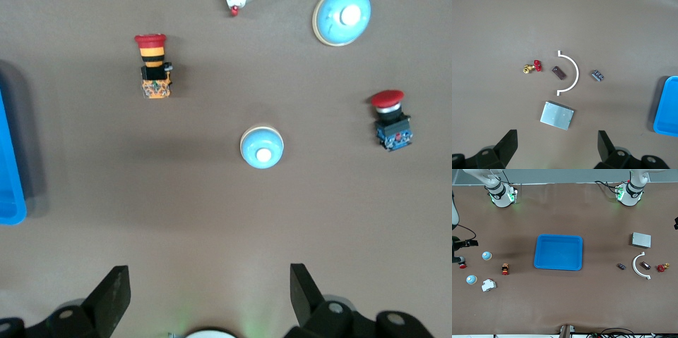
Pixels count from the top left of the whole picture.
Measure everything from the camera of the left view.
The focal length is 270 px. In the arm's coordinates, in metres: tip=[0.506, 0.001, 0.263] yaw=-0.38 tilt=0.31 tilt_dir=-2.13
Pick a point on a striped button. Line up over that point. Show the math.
Striped button: at (154, 67)
Spot straight below the gripper: (228, 136)
Error right in the image: about -0.091 m
Error up in the image: about 0.101 m
Image right, in the arm's axes = (cos(yaw), sin(yaw)) = (cos(-0.38), sin(-0.38)) = (0.929, -0.371)
Image up, in the arm's axes = (-sin(yaw), cos(yaw)) = (0.371, 0.929)
Move = error right * image right + error up * image up = -0.091 * (0.929, -0.371) + 0.101 * (0.371, 0.929) = (-0.047, 0.128) m
Target = tip + move = (0.506, 0.001) + (-0.047, 0.128) = (0.459, 0.129) m
Length of the move = sqrt((-0.047)^2 + 0.128^2) = 0.136 m
Already lined up (within 0.02 m)? 0.136 >= 0.02, so no
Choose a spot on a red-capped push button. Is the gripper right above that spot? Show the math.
Red-capped push button: at (390, 119)
Spot straight below the gripper: (228, 136)
Error right in the image: about 0.220 m
Error up in the image: about 0.033 m
Image right, in the arm's axes = (cos(yaw), sin(yaw)) = (cos(-0.38), sin(-0.38)) = (0.929, -0.371)
Image up, in the arm's axes = (-sin(yaw), cos(yaw)) = (0.371, 0.929)
Move = error right * image right + error up * image up = 0.220 * (0.929, -0.371) + 0.033 * (0.371, 0.929) = (0.217, -0.051) m
Target = tip + move = (0.506, 0.001) + (0.217, -0.051) = (0.723, -0.050) m
Length of the move = sqrt(0.217^2 + (-0.051)^2) = 0.223 m
Lined up (within 0.02 m)? 0.223 >= 0.02, so no
